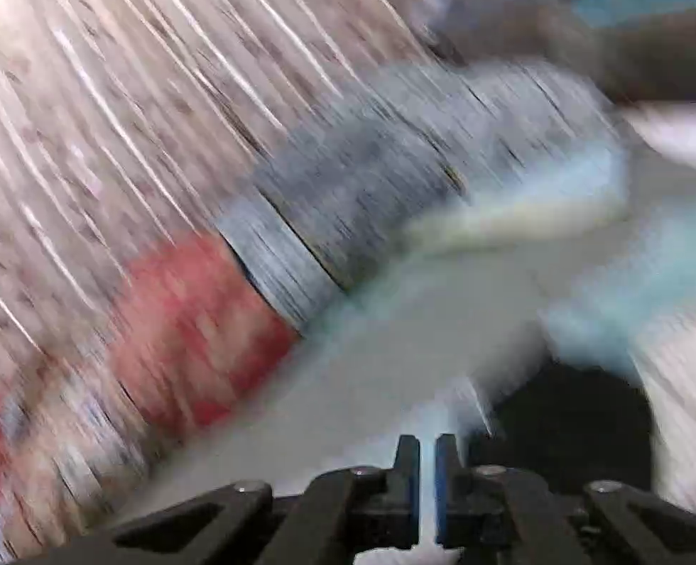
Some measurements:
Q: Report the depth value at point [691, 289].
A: 316 millimeters.
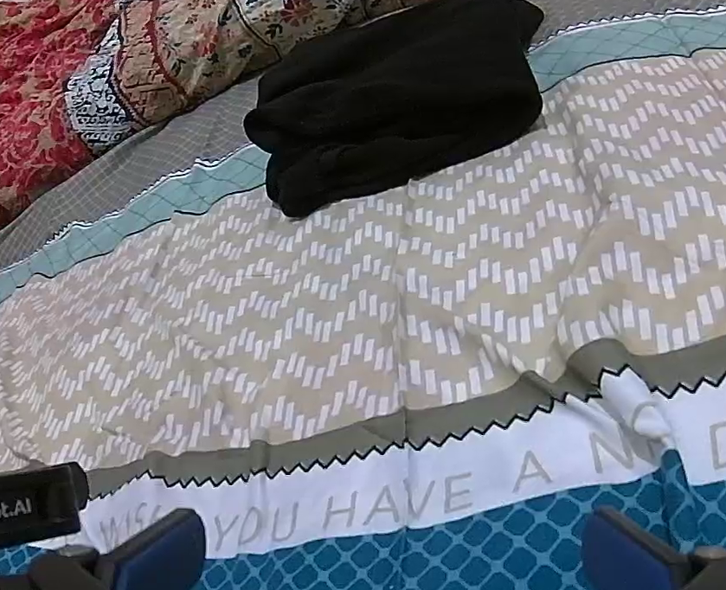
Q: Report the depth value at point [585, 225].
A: 321 millimeters.
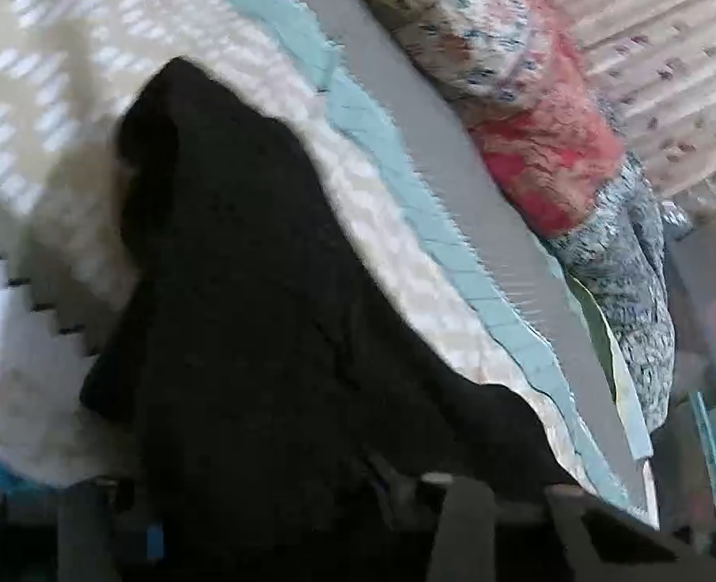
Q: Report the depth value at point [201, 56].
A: 258 millimeters.
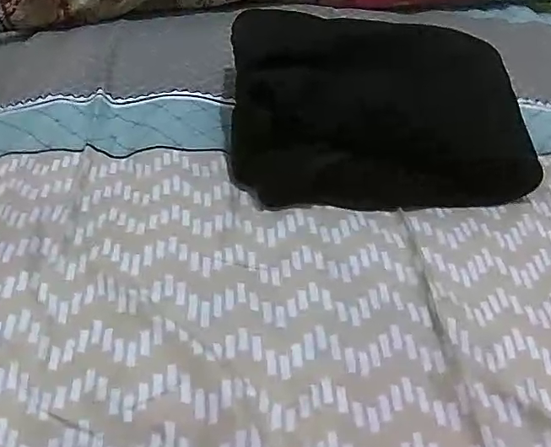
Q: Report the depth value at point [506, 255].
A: 382 millimeters.
